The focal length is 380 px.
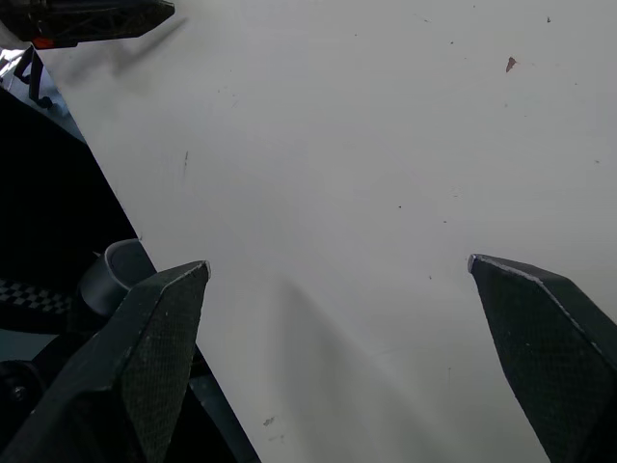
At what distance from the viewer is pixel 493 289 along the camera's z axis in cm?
8.8

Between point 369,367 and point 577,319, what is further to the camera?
point 369,367

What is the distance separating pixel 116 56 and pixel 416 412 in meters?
0.308

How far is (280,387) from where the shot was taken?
14.0cm

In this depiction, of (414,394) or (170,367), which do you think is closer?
(170,367)

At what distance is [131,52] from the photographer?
10.74 inches

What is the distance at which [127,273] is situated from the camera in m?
0.376

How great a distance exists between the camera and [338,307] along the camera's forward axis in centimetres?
14.1

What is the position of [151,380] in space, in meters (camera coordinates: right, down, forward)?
(-0.028, 0.026, 0.066)

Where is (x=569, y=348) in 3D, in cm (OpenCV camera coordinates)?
(4.6, 2.1, 6.6)

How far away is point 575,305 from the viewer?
0.221ft

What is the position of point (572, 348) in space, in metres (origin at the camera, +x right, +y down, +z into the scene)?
(0.046, 0.020, 0.065)

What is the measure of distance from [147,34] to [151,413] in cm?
28.9

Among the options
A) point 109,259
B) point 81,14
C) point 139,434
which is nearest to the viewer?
point 139,434

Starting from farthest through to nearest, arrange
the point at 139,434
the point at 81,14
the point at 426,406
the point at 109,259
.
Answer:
1. the point at 109,259
2. the point at 81,14
3. the point at 426,406
4. the point at 139,434

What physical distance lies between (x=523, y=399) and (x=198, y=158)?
0.585 feet

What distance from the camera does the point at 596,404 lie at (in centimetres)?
6.0

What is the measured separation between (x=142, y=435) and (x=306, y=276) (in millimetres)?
92

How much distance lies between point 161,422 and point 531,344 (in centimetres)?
7.5

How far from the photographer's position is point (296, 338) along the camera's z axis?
143 mm

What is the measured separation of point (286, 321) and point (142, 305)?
0.082 metres

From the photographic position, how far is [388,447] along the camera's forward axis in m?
0.116

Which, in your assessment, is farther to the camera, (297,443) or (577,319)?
(297,443)
